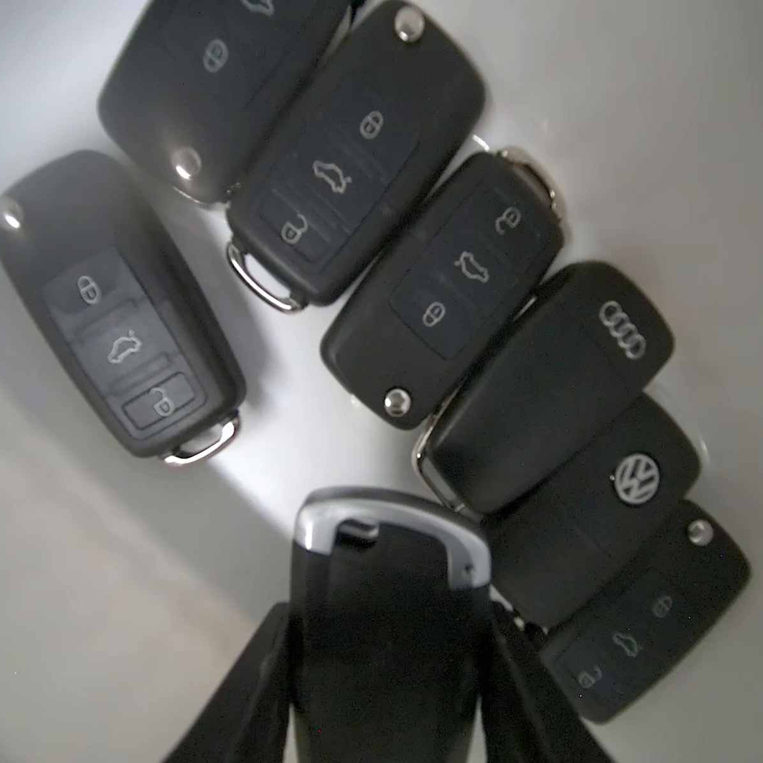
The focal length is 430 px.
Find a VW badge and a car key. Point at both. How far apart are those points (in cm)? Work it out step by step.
VW badge: pixel (637, 479), depth ≈ 11.1 cm
Car key: pixel (390, 561), depth ≈ 8.4 cm
Gap across the image ≈ 6.5 cm
Depth gap = 11.1 − 8.4 = 2.7 cm
Distance = √(gap across the image² + depth gap²) = √(6.5² + 2.7²) = 7.0 cm
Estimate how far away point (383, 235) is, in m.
0.10
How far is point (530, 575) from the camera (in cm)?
11.2
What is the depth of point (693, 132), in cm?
12.1
